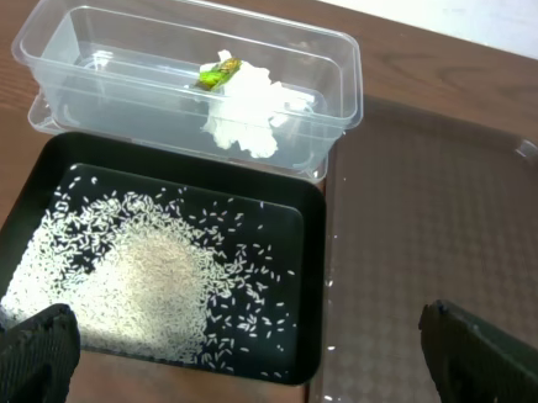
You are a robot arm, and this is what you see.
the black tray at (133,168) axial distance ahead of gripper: 11.7 inches
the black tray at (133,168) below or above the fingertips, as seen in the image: above
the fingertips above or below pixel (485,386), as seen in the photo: above
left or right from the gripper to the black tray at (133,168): left
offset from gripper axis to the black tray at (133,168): left 4.5 inches, down 3.7 inches
